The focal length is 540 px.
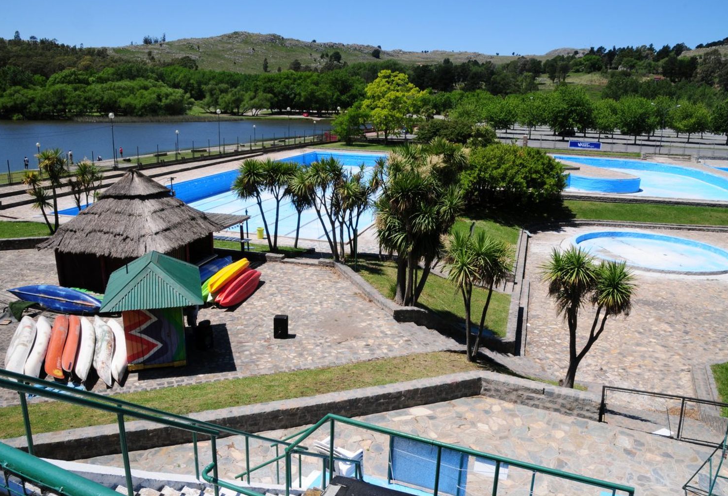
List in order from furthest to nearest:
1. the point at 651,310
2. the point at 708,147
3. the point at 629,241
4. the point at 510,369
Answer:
the point at 708,147, the point at 629,241, the point at 651,310, the point at 510,369

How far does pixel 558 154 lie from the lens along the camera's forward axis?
199 feet

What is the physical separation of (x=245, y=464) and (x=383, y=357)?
5472mm

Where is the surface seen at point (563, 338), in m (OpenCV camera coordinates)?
(7.20, 3.28, 19.43)

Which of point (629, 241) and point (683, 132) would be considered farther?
point (683, 132)

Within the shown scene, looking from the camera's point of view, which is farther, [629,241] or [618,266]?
[629,241]

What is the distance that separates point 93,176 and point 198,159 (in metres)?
20.9

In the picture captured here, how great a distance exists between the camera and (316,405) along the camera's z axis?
1087 cm

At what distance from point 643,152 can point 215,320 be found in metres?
58.6

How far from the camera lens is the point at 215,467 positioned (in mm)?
6583

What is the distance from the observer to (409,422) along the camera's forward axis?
440 inches

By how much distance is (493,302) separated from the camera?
71.3ft

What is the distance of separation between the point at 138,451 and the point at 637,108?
243ft

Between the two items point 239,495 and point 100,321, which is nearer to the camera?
point 239,495

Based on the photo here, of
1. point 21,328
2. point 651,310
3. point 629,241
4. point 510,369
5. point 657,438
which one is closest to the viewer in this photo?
point 657,438

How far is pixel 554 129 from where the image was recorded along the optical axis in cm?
7607

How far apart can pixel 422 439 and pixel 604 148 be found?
65.3m

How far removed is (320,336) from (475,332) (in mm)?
5671

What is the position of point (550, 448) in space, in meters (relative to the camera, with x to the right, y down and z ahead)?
(3.60, 3.88, 10.43)

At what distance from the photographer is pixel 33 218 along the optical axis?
89.8ft

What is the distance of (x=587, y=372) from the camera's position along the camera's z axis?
16849 mm

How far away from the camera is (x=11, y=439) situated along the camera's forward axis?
28.0 feet

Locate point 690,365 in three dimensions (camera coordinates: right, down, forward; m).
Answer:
(10.39, 3.74, 17.17)
